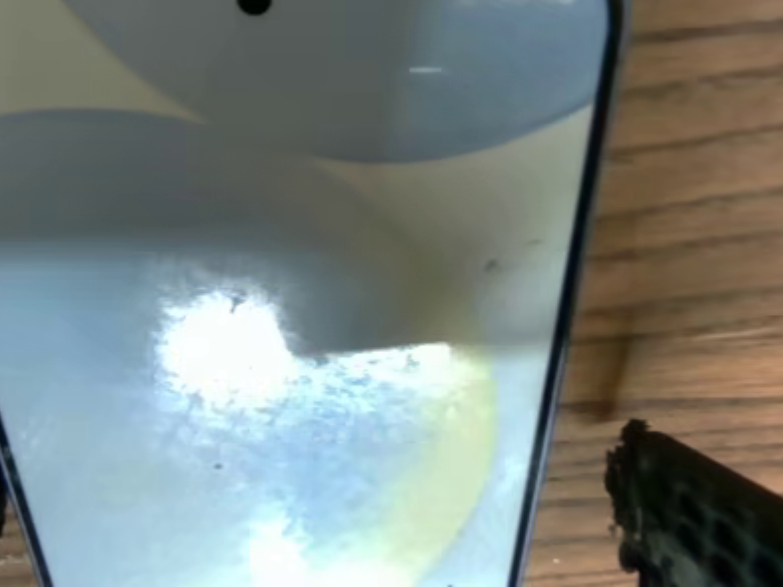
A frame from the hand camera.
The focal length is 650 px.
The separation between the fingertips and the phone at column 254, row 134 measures 51 mm.
